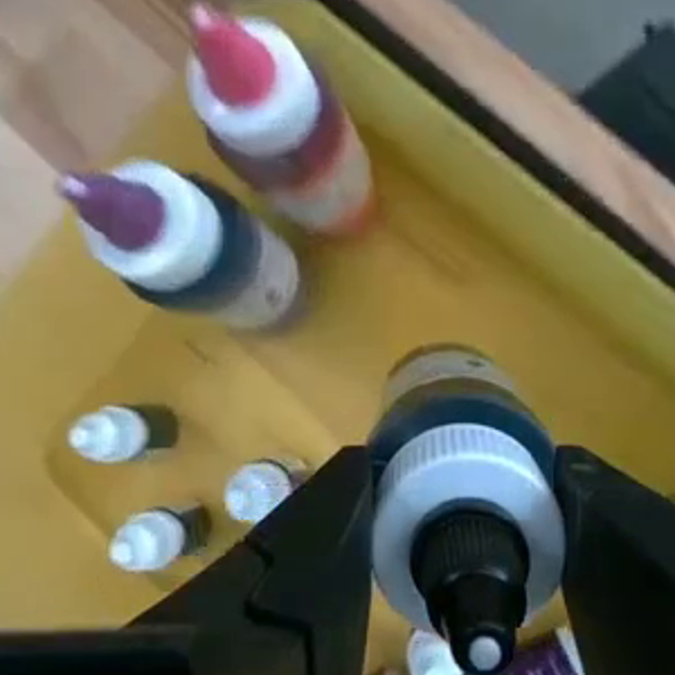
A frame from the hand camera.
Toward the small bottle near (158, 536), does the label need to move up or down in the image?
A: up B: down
B: down
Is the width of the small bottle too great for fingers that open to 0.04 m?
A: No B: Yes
A: No
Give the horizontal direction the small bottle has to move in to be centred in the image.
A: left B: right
B: right
